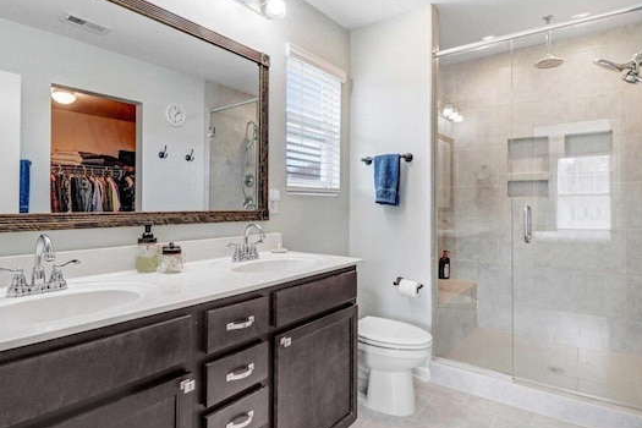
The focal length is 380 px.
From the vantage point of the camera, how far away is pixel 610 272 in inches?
102

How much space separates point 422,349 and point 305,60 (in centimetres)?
185

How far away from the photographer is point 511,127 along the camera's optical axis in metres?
2.75

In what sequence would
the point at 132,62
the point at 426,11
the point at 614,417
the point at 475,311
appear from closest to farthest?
the point at 132,62 < the point at 614,417 < the point at 426,11 < the point at 475,311

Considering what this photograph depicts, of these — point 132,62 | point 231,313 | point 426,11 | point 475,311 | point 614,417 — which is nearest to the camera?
point 231,313

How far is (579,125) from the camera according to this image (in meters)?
2.62

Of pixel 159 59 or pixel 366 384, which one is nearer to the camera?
pixel 159 59

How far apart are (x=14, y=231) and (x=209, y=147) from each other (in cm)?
87

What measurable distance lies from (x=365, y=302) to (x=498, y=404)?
3.31 feet

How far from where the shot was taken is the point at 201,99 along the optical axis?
1.78 meters

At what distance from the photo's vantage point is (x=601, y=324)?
2.67 metres

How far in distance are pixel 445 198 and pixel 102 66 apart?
7.52 ft

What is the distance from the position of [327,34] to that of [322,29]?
0.19 ft

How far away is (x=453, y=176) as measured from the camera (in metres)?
2.86

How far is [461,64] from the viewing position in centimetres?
277

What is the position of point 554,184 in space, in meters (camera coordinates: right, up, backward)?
(1.61, 0.21, -2.68)

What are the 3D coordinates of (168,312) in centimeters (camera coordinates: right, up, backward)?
(-44, -28, -106)

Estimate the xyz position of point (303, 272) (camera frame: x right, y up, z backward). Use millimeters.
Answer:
(-73, -239, -1557)

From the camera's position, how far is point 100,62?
1424 mm

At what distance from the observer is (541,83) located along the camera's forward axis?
8.82ft

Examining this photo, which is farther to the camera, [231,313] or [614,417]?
[614,417]

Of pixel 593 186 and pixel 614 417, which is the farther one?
pixel 593 186

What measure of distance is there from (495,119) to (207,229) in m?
2.25
